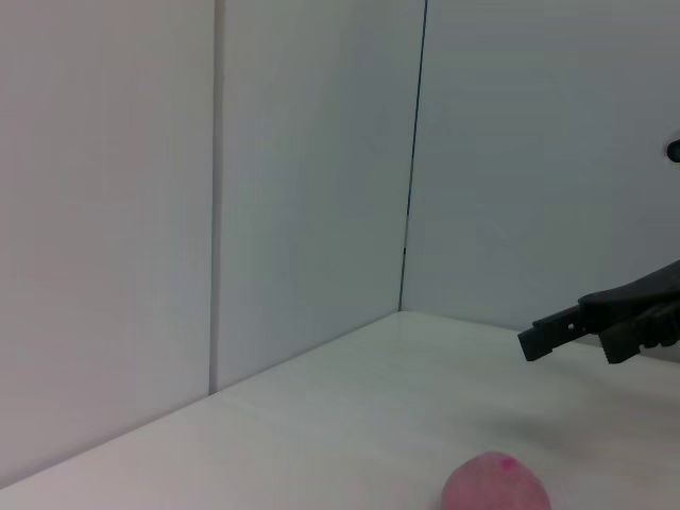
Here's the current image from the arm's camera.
Operator: Let me know the depth of the spot at (442, 279). (Unit: mm) A rough figure will do. Reply in plain English.
Robot: It's 903 mm away.
Operator: does the spot at (421, 354) sit further than 2000 mm away from the lens
Robot: no
Operator: How far away does the spot at (233, 305) sit from the point where this was shot? (Unit: mm) A rough figure will do. Reply in plain English.
Robot: It's 603 mm away.
Operator: Using depth, how far is the spot at (147, 282) from the spot at (421, 354)? (Unit: mm) A rough figure will do. Reply in plain English.
Robot: Approximately 349 mm.
Operator: I need to know which of the spot at (38, 421) and the spot at (258, 307) is farther from the camera. Reply in plain English.
Robot: The spot at (258, 307) is deeper.
